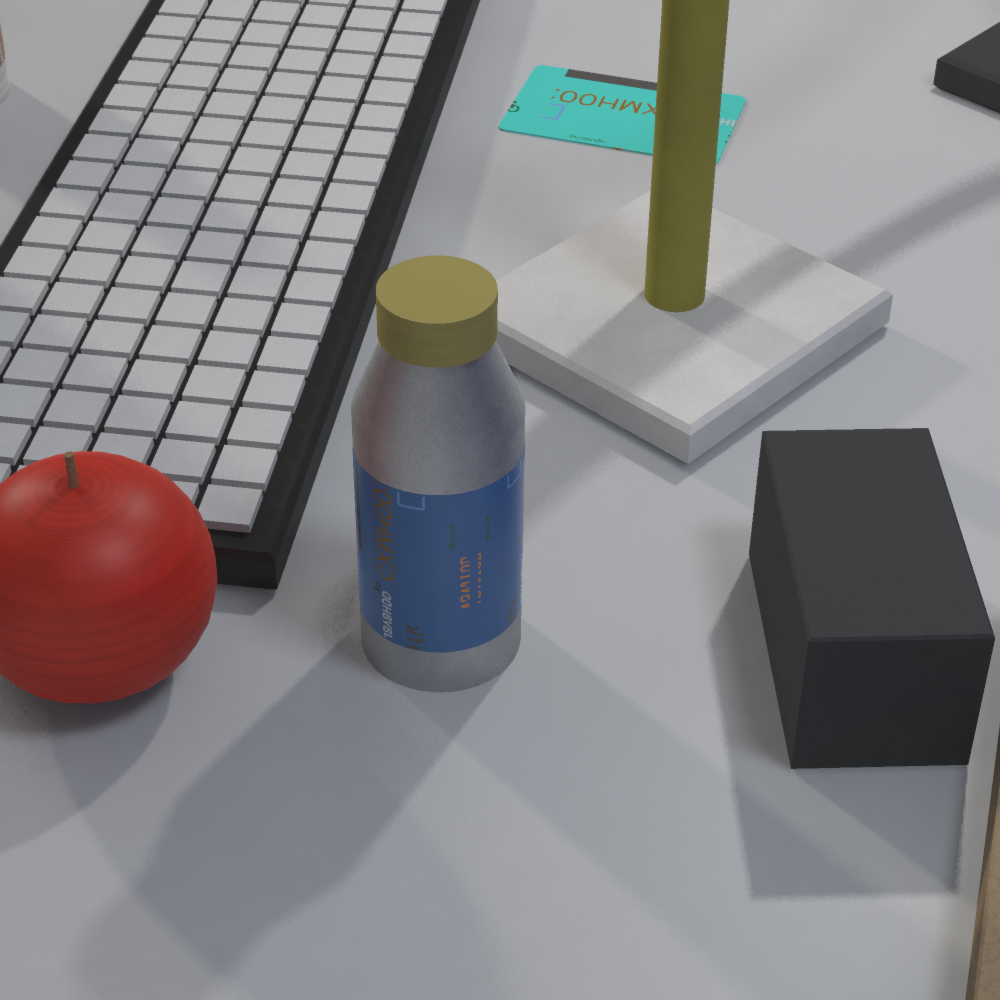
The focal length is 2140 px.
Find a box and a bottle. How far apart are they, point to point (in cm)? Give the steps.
Box: pixel (867, 600), depth ~ 54.2 cm
Bottle: pixel (439, 481), depth ~ 53.5 cm
Offset in the image plane ~ 11.2 cm
Depth offset = 54.2 - 53.5 = 0.7 cm
Distance = sqrt(offset in the image plane**2 + depth offset**2) = sqrt(11.2**2 + 0.7**2) = 11.2 cm
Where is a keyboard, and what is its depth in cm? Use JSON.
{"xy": [221, 250], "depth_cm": 71.9}
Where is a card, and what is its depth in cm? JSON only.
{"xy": [598, 110], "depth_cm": 82.8}
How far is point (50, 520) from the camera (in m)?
0.541
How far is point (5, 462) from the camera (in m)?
0.634
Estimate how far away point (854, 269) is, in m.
0.745
